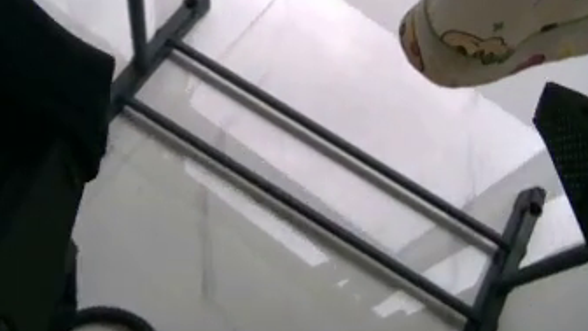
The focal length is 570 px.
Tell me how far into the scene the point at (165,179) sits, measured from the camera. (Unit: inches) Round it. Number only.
36
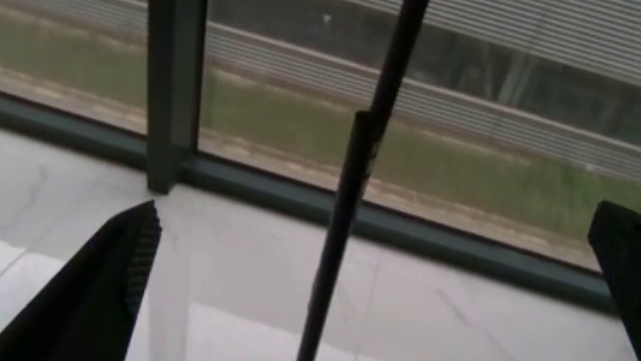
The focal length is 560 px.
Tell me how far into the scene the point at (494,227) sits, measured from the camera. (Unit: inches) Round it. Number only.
61
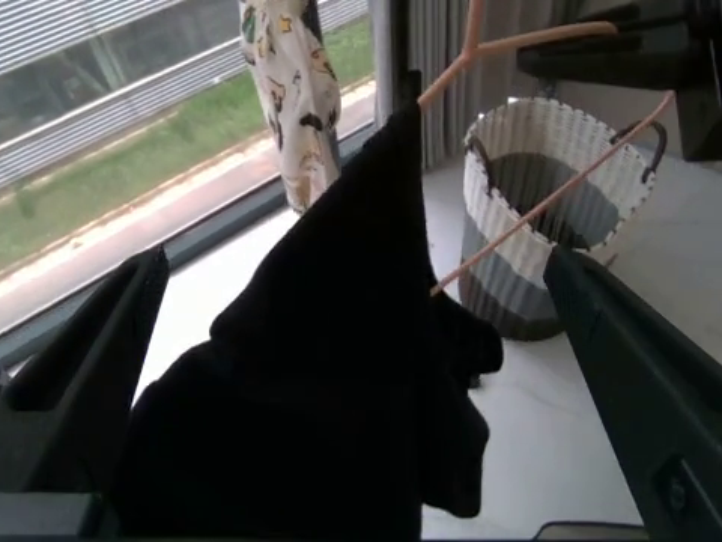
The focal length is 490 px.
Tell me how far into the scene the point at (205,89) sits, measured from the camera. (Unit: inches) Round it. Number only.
54
